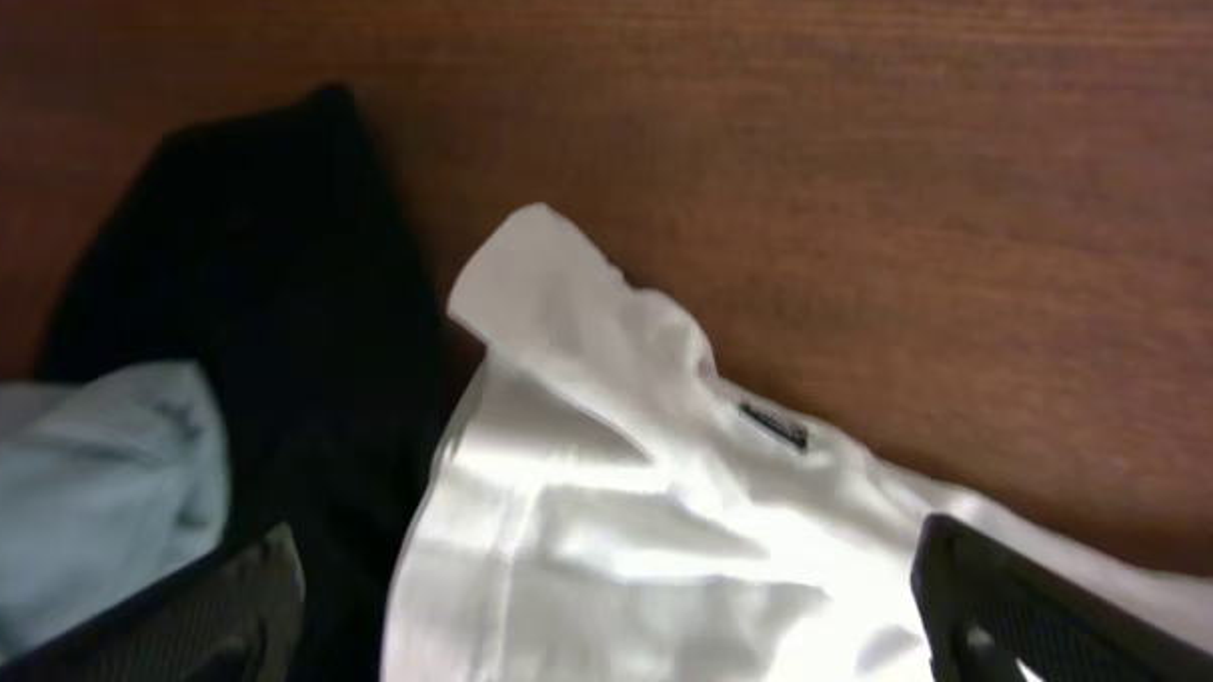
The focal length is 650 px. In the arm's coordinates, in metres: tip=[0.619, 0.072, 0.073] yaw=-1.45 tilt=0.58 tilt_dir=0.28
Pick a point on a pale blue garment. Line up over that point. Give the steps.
Pale blue garment: at (91, 485)
Where the gripper would land: (634, 496)
Offset right in the picture ≈ -0.113 m
Offset up in the picture ≈ 0.003 m
Picture right, in the arm's axes = (cos(yaw), sin(yaw)) = (cos(-1.45), sin(-1.45)) = (0.121, -0.993)
Picture up, in the arm's axes = (-sin(yaw), cos(yaw)) = (0.993, 0.121)
Move = offset right · picture right + offset up · picture up = -0.113 · (0.121, -0.993) + 0.003 · (0.993, 0.121) = (-0.011, 0.113) m
Goal = tip + move = (0.619, 0.072) + (-0.011, 0.113) = (0.608, 0.185) m
Length of the move = √((-0.011)² + 0.113²) = 0.114 m
Already lined up (within 0.02 m)? 0.114 ≥ 0.02, so no
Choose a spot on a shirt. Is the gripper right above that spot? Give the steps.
Shirt: at (631, 545)
Where the gripper would land: (634, 496)
Offset right in the picture ≈ -0.001 m
Offset up in the picture ≈ -0.012 m
Picture right, in the arm's axes = (cos(yaw), sin(yaw)) = (cos(-1.45), sin(-1.45)) = (0.121, -0.993)
Picture up, in the arm's axes = (-sin(yaw), cos(yaw)) = (0.993, 0.121)
Move = offset right · picture right + offset up · picture up = -0.001 · (0.121, -0.993) + (-0.012) · (0.993, 0.121) = (-0.012, 0.000) m
Goal = tip + move = (0.619, 0.072) + (-0.012, 0.000) = (0.607, 0.072) m
Length of the move = √((-0.012)² + 0.000²) = 0.012 m
Lined up (within 0.02 m)? 0.012 < 0.02, so yes
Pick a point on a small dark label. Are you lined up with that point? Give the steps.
Small dark label: at (771, 427)
Where the gripper would land: (634, 496)
Offset right in the picture ≈ 0.032 m
Offset up in the picture ≈ 0.016 m
Picture right, in the arm's axes = (cos(yaw), sin(yaw)) = (cos(-1.45), sin(-1.45)) = (0.121, -0.993)
Picture up, in the arm's axes = (-sin(yaw), cos(yaw)) = (0.993, 0.121)
Move = offset right · picture right + offset up · picture up = 0.032 · (0.121, -0.993) + 0.016 · (0.993, 0.121) = (0.020, -0.030) m
Goal = tip + move = (0.619, 0.072) + (0.020, -0.030) = (0.639, 0.042) m
Length of the move = √(0.020² + (-0.030)²) = 0.036 m
Lined up (within 0.02 m)? 0.036 ≥ 0.02, so no
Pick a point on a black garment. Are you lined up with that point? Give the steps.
Black garment: at (253, 303)
Where the gripper would land: (634, 496)
Offset right in the picture ≈ -0.095 m
Offset up in the picture ≈ 0.045 m
Picture right, in the arm's axes = (cos(yaw), sin(yaw)) = (cos(-1.45), sin(-1.45)) = (0.121, -0.993)
Picture up, in the arm's axes = (-sin(yaw), cos(yaw)) = (0.993, 0.121)
Move = offset right · picture right + offset up · picture up = -0.095 · (0.121, -0.993) + 0.045 · (0.993, 0.121) = (0.033, 0.100) m
Goal = tip + move = (0.619, 0.072) + (0.033, 0.100) = (0.652, 0.172) m
Length of the move = √(0.033² + 0.100²) = 0.105 m
Lined up (within 0.02 m)? 0.105 ≥ 0.02, so no
